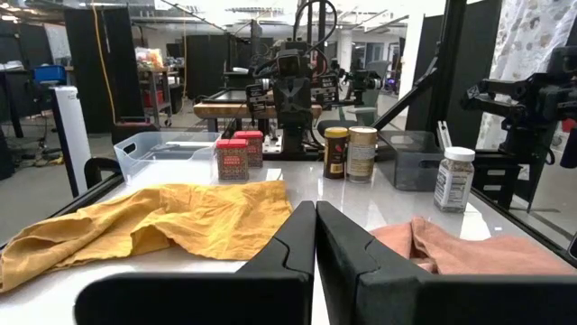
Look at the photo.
Consider the mustard cloth at (221, 220). Is the white-lidded jar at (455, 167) to its right or its left in the image?
[1] left
[2] right
Answer:
2
Toward the mustard cloth at (221, 220) in the image: is the white-lidded jar moved up or down?
[1] up
[2] down
Answer:
2
